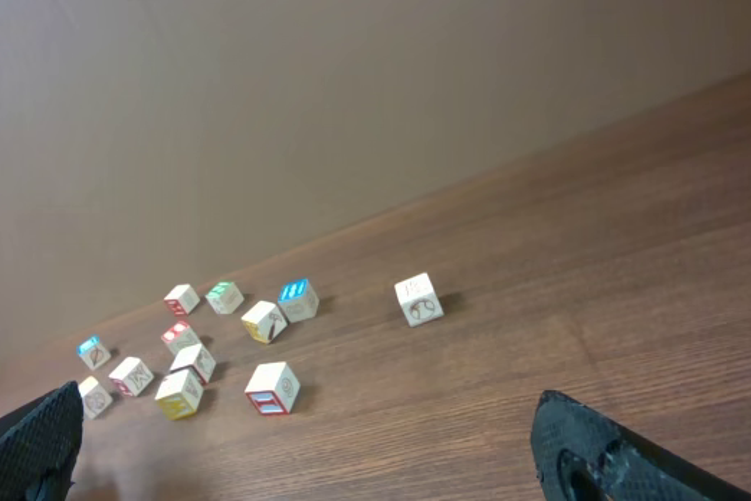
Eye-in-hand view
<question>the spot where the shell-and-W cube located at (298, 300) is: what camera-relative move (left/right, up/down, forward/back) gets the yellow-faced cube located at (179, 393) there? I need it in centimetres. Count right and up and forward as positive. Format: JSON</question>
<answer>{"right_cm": 10.8, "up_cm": 7.9, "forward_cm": 5.0}</answer>
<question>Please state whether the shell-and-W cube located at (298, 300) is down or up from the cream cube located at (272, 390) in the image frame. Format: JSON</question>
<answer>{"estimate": "up"}</answer>
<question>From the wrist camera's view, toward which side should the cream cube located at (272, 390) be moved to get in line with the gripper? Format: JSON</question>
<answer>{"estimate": "right"}</answer>
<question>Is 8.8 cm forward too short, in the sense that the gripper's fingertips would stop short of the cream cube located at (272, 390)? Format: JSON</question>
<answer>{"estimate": true}</answer>
